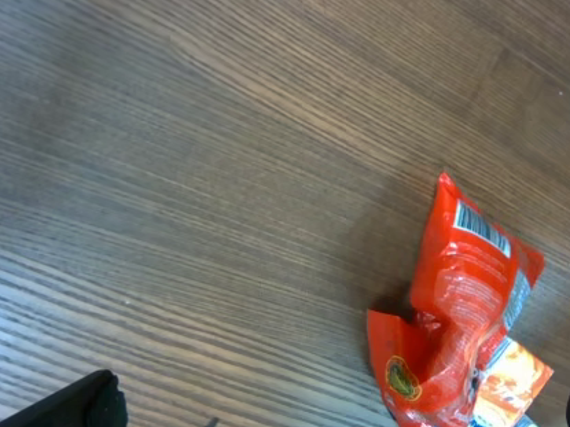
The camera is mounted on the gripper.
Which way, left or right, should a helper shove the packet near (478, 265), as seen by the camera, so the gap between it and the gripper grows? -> right
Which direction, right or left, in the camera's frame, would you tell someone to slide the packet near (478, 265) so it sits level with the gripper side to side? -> left
